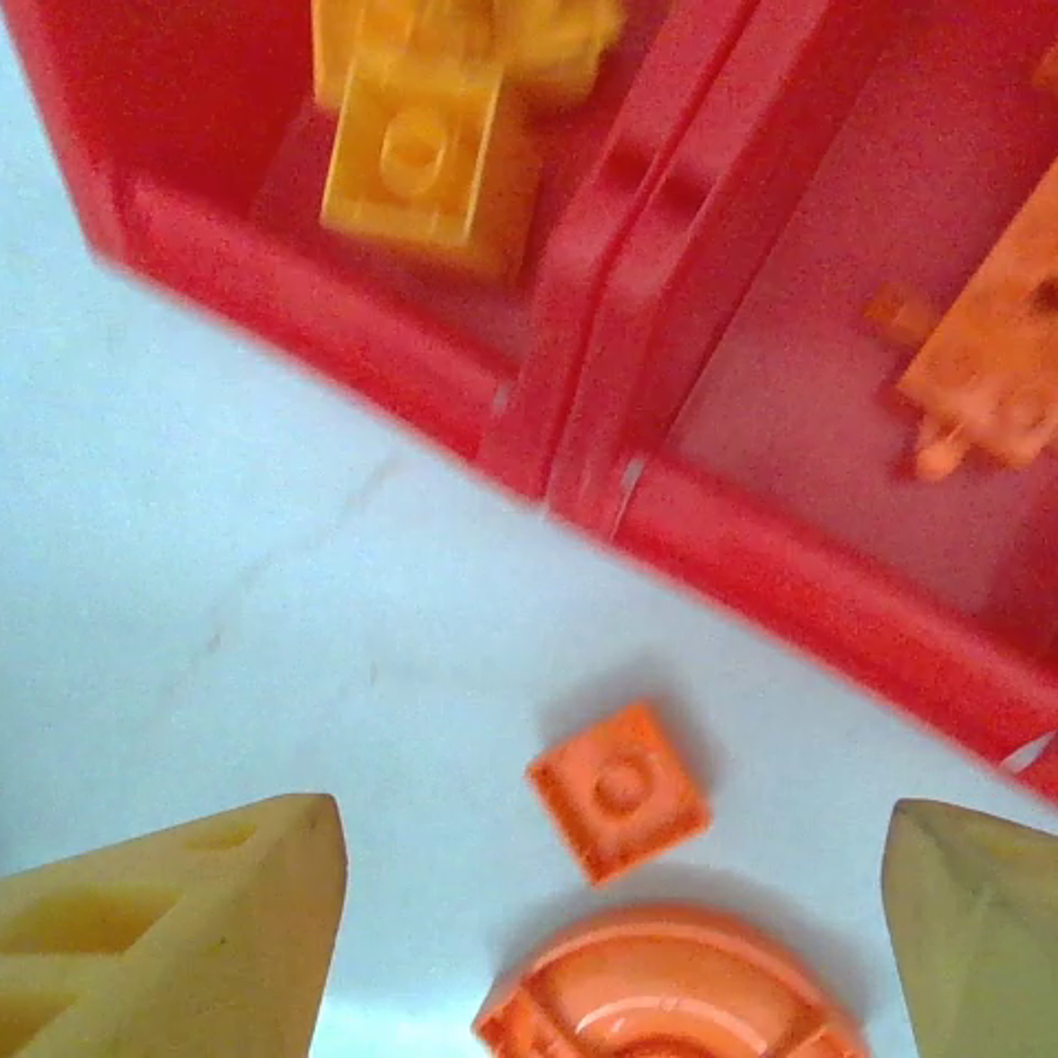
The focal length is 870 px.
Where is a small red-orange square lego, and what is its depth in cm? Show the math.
Location: (620, 790)
Edge pixels: (586, 729), (658, 853)
Apparent size = √((658 − 586)² + (853 − 729)²) = 143 px
Physical size ≈ 3.2 cm
Distance = focal length × physical size ÷ apparent size = 870 × 3.2 ÷ 143 = 19.5 cm
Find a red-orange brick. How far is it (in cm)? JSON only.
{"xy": [1039, 287], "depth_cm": 17.5}
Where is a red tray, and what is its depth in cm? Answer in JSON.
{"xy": [829, 596], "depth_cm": 15.9}
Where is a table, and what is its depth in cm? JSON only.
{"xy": [168, 552], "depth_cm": 22.4}
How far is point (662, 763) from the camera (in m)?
0.196
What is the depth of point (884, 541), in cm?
19.5
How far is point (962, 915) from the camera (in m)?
0.076
